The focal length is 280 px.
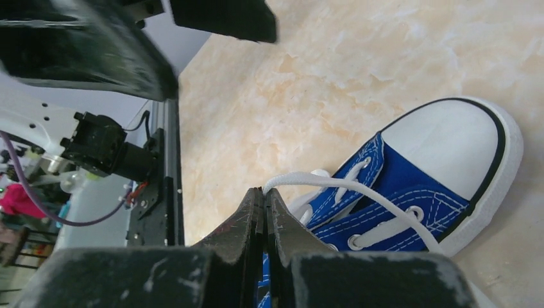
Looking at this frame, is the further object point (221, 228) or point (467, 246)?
point (467, 246)

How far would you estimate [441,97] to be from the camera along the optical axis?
209 millimetres

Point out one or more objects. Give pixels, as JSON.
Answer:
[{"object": "white lace", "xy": [346, 186]}]

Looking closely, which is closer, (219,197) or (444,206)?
(444,206)

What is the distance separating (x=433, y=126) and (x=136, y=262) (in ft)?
0.565

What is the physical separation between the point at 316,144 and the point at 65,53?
21.2 cm

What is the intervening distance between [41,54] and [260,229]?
11.8cm

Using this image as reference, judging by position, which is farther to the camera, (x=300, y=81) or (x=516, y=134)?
(x=300, y=81)

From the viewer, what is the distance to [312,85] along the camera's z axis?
317mm

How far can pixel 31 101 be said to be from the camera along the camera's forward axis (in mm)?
387

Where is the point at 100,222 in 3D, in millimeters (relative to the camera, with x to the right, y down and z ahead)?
(-396, 155, 635)

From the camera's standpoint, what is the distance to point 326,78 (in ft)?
1.002

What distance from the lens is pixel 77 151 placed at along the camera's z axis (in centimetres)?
41.4

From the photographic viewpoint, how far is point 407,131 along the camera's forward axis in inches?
6.85

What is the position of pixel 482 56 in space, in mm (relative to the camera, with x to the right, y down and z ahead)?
(153, -73, 200)

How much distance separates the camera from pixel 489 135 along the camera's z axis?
0.143 m

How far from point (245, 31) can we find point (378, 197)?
11.0 centimetres

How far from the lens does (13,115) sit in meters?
0.370
